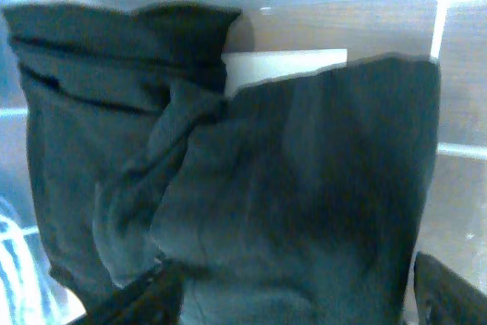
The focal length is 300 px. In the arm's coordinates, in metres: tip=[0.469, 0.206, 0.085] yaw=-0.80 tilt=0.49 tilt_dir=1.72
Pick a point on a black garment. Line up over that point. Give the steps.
Black garment: pixel (261, 186)
Spot straight below the gripper: (295, 262)
Error right in the image ≈ -0.019 m
Error up in the image ≈ 0.022 m
Image right, in the arm's axes = (cos(yaw), sin(yaw)) = (cos(-0.80), sin(-0.80)) = (0.697, -0.717)
Image up, in the arm's axes = (-sin(yaw), cos(yaw)) = (0.717, 0.697)
Move = error right · image right + error up · image up = -0.019 · (0.697, -0.717) + 0.022 · (0.717, 0.697) = (0.003, 0.029) m
New position = tip + move = (0.469, 0.206) + (0.003, 0.029) = (0.472, 0.235) m
Length of the move = √(0.003² + 0.029²) = 0.029 m
Lined up before moving (within 0.02 m)? 0.029 ≥ 0.02, so no
